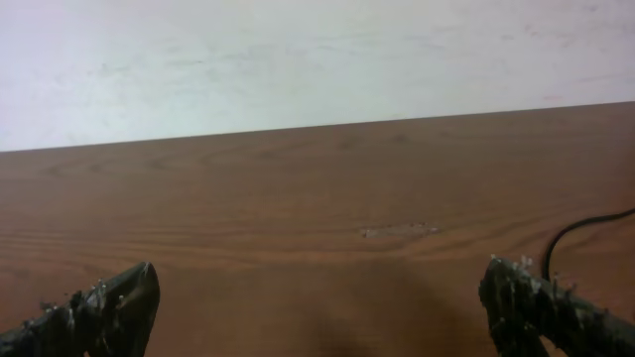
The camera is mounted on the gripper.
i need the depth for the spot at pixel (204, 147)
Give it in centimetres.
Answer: 58.9cm.
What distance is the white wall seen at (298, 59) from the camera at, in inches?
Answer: 21.5in.
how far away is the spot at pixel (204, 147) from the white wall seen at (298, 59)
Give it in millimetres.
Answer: 229mm.
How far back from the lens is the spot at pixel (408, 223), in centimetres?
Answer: 36.1cm.
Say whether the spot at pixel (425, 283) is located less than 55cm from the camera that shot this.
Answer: Yes.
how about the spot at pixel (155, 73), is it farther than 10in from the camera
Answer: Yes.
